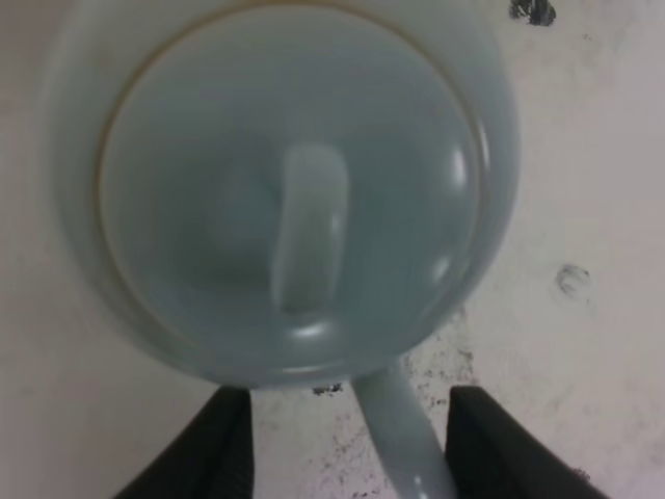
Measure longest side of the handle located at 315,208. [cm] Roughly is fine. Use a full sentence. The maximum extent of the handle located at 315,208 is roughly 4 centimetres.
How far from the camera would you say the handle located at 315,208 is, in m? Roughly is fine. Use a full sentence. The handle located at 315,208 appears at a camera distance of 0.14 metres.
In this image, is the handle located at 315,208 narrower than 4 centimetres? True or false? True
